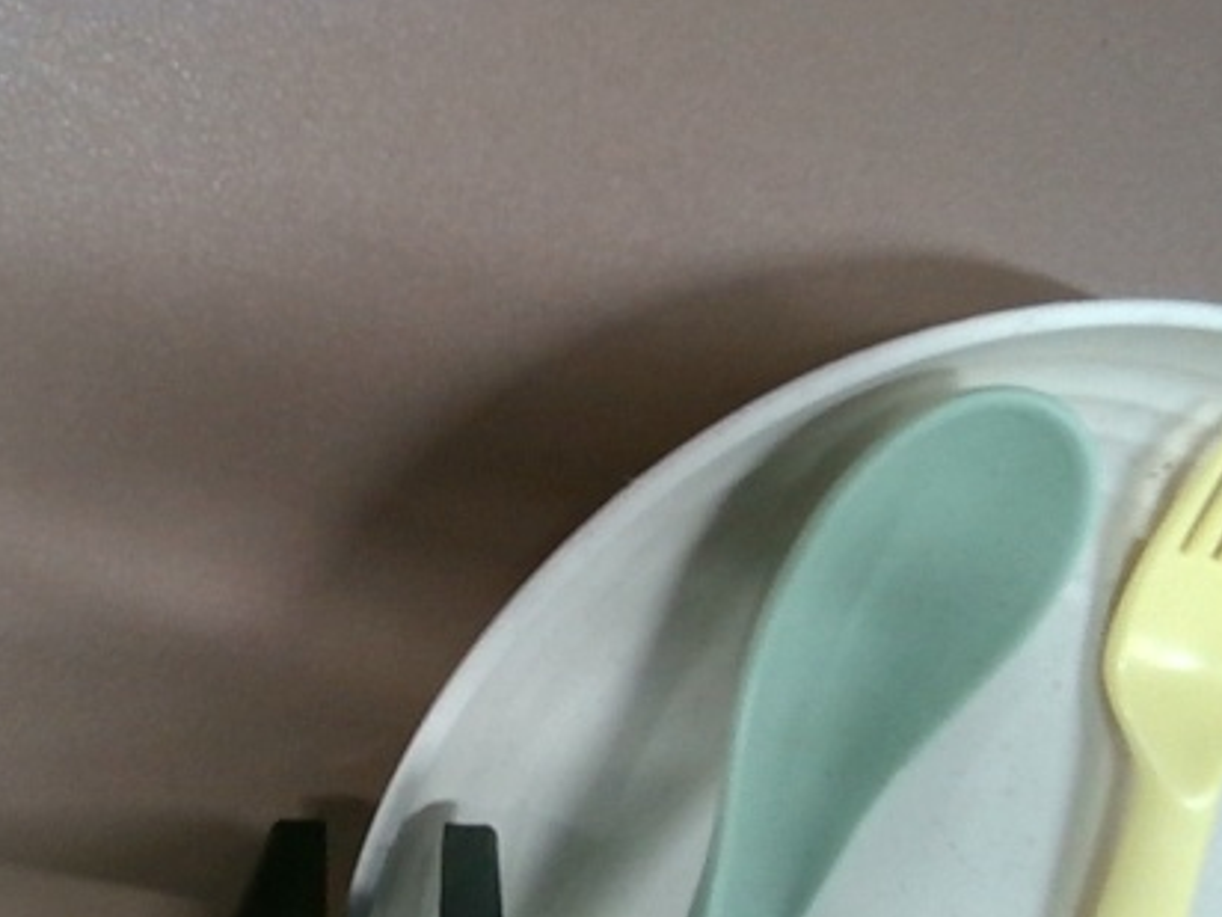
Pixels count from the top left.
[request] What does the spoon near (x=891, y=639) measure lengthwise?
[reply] 0.077 m, roughly.
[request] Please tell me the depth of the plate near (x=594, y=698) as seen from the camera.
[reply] Somewhere near 0.169 m.
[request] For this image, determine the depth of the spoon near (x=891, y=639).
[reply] Close to 0.162 m.
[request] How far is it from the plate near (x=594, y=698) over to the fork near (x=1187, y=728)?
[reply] 0.092 m
